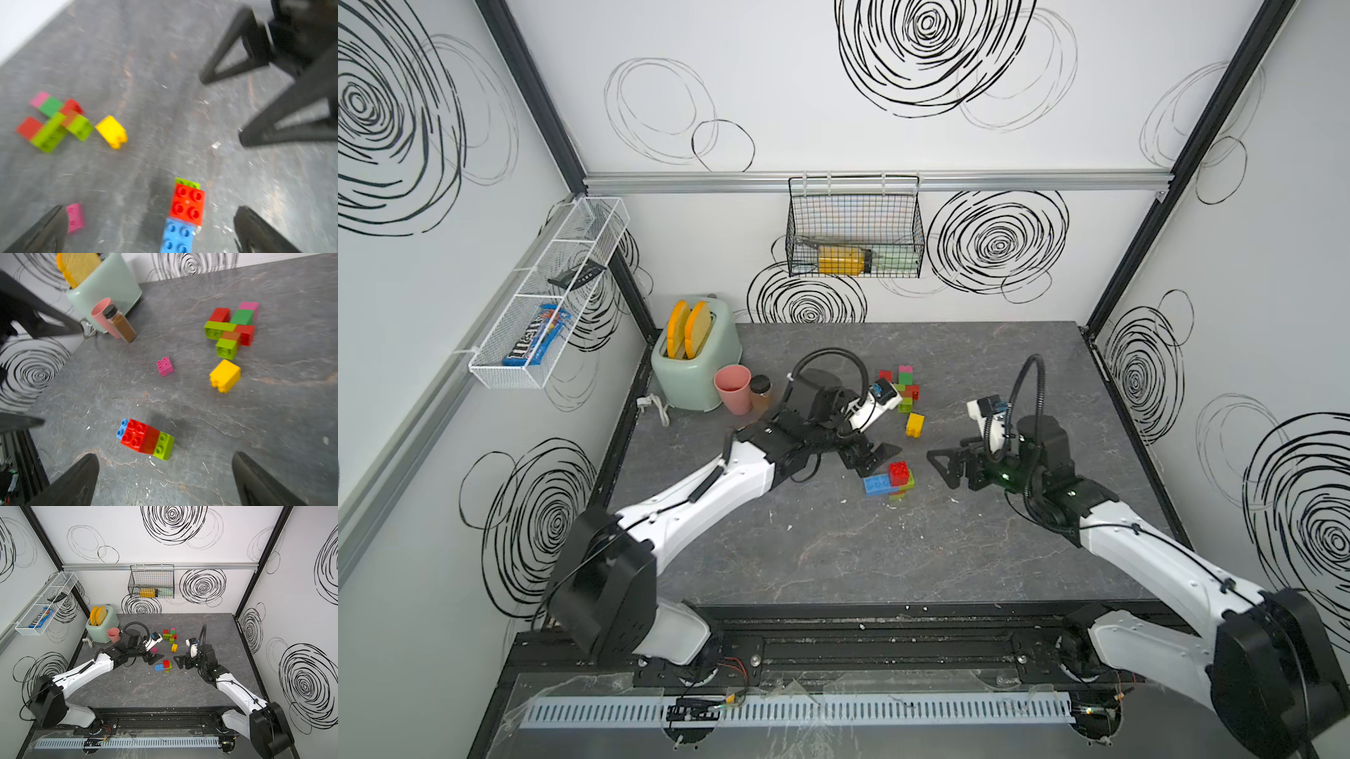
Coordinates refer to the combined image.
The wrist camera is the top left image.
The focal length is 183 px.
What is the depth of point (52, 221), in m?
0.08
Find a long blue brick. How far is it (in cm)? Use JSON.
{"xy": [175, 248], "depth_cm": 20.3}
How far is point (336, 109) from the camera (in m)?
0.12
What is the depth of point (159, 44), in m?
0.44
